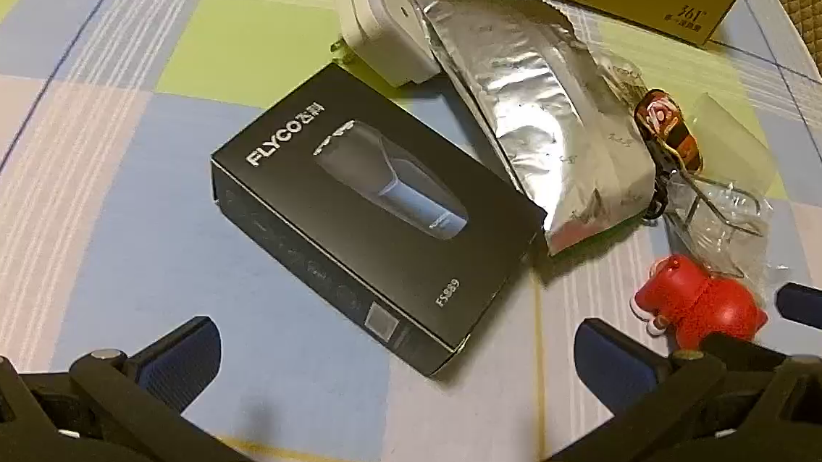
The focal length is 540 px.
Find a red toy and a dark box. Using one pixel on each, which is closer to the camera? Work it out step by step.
Red toy: pixel (684, 296), depth ≈ 23.7 cm
Dark box: pixel (403, 231), depth ≈ 21.4 cm
Depths: 21.4 < 23.7
Answer: dark box
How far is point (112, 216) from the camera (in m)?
0.24
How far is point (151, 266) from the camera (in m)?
0.23
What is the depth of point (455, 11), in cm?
30.8
